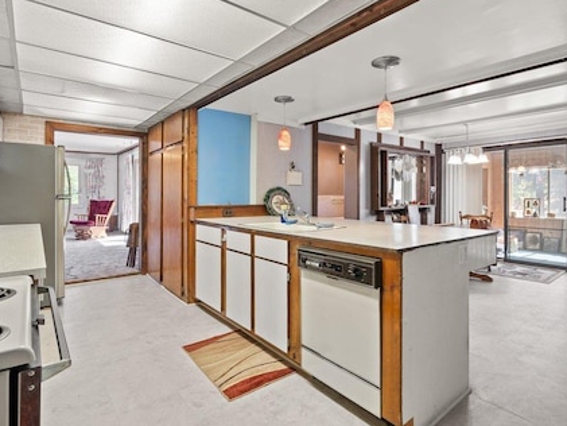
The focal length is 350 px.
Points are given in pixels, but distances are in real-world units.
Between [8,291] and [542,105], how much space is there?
5.10 m

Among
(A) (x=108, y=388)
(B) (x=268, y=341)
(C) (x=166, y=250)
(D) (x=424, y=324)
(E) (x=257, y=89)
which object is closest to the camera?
(D) (x=424, y=324)

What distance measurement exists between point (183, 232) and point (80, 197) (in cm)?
824

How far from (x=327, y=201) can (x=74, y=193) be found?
25.8ft

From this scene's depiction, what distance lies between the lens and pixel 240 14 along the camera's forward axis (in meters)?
1.93

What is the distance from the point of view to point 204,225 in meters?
3.73

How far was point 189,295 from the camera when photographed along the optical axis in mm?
4023

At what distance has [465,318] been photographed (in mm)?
2144

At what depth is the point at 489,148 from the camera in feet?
20.2

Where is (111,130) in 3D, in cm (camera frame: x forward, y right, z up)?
(506, -246, 120)

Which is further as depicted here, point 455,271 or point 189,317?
point 189,317

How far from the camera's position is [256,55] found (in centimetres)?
251

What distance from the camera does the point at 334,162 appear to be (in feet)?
21.3

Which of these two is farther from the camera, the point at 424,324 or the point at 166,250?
the point at 166,250

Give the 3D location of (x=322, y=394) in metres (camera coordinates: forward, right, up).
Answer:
(2.22, 0.25, -1.12)

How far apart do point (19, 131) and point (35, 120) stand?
22 cm

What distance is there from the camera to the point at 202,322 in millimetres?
3439

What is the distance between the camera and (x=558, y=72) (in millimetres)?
2842

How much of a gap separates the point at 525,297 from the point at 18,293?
4.77 meters

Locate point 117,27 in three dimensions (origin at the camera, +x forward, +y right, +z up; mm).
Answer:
(2103, -998, 1125)

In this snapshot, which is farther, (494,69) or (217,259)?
(217,259)

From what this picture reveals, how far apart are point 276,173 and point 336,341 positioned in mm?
2669

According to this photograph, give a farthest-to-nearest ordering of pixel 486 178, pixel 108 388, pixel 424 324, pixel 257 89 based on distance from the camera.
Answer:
pixel 486 178
pixel 257 89
pixel 108 388
pixel 424 324
